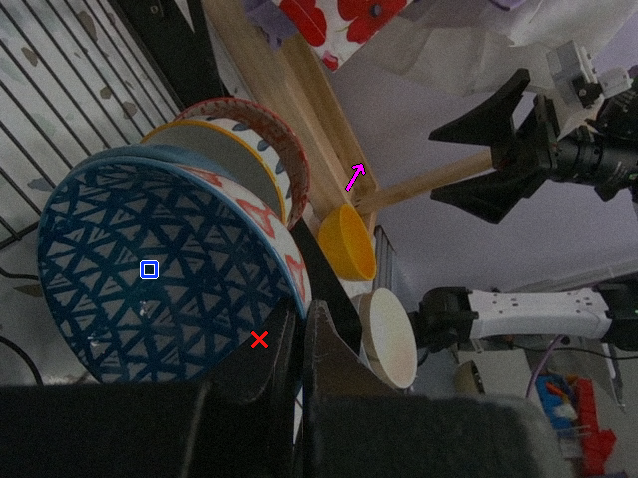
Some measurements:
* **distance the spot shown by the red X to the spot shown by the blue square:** 99 millimeters
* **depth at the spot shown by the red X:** 100 millimeters
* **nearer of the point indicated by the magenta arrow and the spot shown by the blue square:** the spot shown by the blue square
